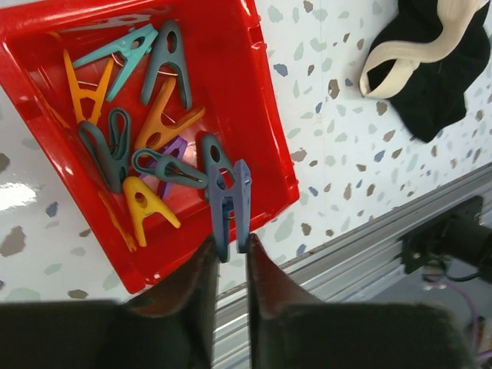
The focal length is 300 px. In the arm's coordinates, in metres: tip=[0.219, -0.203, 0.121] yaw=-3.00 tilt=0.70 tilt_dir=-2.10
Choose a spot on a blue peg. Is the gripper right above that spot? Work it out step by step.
Blue peg: at (231, 203)
Going straight down, the gripper lands at: (177, 182)
Error right in the picture ~ -0.001 m
Error up in the picture ~ 0.018 m (as if seen from straight overhead; perspective puts the point's pixel below the landing spot)
Picture right, in the arm's axes = (cos(yaw), sin(yaw)) = (cos(-3.00), sin(-3.00)) = (-0.990, -0.141)
Picture up, in the arm's axes = (-sin(yaw), cos(yaw)) = (0.141, -0.990)
Move = error right * picture right + error up * picture up = -0.001 * (-0.990, -0.141) + 0.018 * (0.141, -0.990) = (0.004, -0.018) m
Goal = tip + move = (0.219, -0.203) + (0.004, -0.018) = (0.223, -0.221) m
Distance to move = sqrt(0.004**2 + (-0.018)**2) = 0.018 m
Lined up (within 0.02 m)? 0.018 < 0.02, so yes
